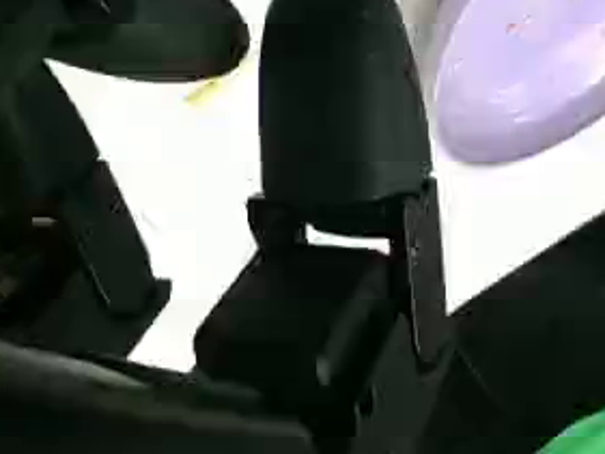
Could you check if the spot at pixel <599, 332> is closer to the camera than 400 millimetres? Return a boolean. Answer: false
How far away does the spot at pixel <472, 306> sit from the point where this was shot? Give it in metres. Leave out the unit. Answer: 0.927
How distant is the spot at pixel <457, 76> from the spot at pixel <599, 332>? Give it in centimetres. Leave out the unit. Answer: 60.7
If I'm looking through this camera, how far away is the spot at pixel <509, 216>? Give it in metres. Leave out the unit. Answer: 0.544
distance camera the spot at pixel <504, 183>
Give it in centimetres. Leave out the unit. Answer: 50.3
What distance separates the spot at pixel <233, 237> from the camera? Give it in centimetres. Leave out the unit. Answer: 38.1
